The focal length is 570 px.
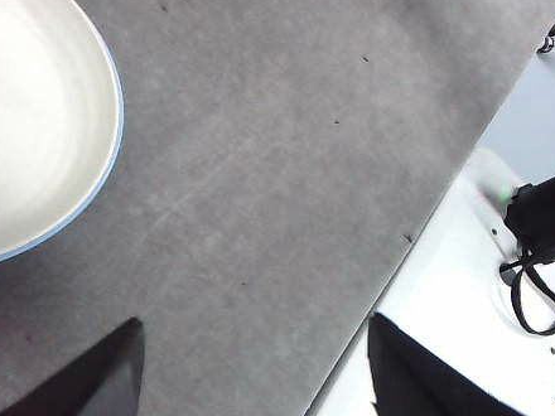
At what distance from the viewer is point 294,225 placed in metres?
0.396

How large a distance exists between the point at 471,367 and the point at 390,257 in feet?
0.328

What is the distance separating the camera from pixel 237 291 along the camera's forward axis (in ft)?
1.170

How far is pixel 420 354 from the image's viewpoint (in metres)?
0.102

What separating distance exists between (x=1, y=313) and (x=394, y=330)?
0.238 metres

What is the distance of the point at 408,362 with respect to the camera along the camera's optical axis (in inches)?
3.89

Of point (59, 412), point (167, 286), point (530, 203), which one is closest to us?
point (59, 412)

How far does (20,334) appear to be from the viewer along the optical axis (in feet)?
0.940

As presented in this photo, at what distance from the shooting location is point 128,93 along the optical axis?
1.195 feet

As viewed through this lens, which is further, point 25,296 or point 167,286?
point 167,286

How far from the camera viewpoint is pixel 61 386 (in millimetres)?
90

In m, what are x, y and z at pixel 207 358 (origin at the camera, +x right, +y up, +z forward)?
(-0.040, -0.087, 0.332)

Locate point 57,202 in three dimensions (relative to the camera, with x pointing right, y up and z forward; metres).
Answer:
(-0.109, 0.003, 0.282)

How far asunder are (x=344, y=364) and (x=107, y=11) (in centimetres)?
28.1

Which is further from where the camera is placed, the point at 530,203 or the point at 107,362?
the point at 530,203

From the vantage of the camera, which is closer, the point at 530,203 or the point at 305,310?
the point at 305,310

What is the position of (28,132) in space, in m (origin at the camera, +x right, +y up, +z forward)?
(-0.135, 0.041, 0.307)

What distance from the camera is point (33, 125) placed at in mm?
309

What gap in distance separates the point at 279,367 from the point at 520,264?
0.261 meters

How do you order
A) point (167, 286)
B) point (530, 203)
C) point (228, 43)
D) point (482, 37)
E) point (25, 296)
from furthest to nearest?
point (482, 37)
point (530, 203)
point (228, 43)
point (167, 286)
point (25, 296)

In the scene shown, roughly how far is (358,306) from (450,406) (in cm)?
31.9

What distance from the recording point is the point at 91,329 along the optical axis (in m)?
0.304

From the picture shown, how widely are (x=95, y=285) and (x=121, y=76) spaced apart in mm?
139
